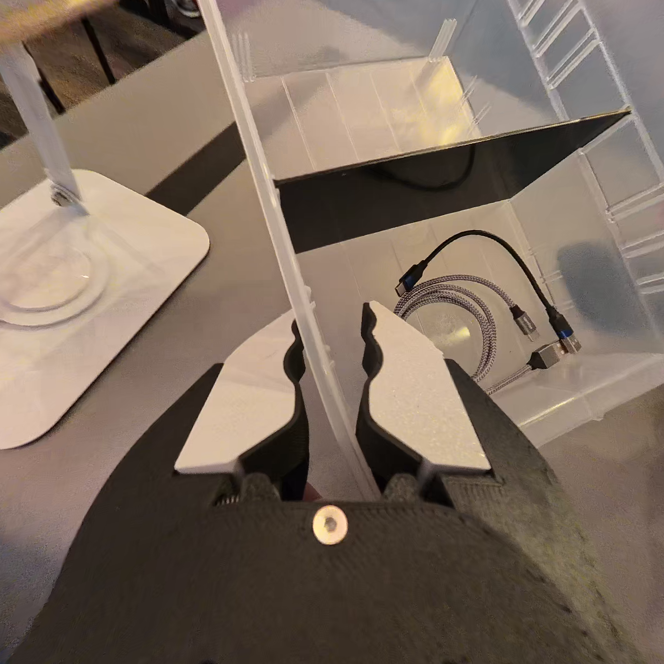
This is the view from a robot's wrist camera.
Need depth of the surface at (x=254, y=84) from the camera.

approximately 193 millimetres

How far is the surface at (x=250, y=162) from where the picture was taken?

approximately 101 millimetres

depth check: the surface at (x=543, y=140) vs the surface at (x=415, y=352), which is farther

the surface at (x=543, y=140)

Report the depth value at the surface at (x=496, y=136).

approximately 137 millimetres

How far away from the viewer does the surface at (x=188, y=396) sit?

approximately 79 millimetres

